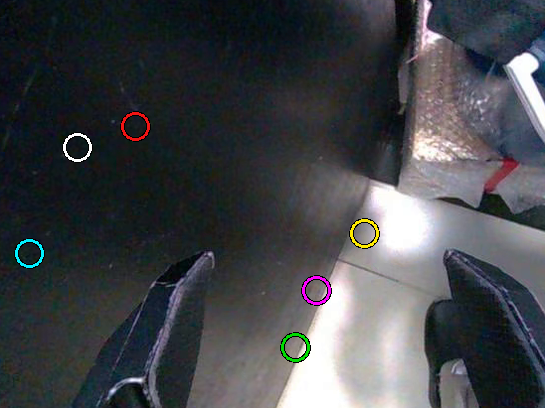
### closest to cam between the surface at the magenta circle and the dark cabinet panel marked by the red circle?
That would be the dark cabinet panel marked by the red circle.

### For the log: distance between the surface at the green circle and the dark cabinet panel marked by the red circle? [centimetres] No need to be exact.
54 cm or so.

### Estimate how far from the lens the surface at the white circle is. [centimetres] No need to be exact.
The camera is 12 cm from the surface at the white circle.

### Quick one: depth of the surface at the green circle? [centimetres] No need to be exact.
I'd say 61 cm.

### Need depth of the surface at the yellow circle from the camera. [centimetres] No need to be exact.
Depth: 66 cm.

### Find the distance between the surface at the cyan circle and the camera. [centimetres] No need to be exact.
About 12 cm from the camera.

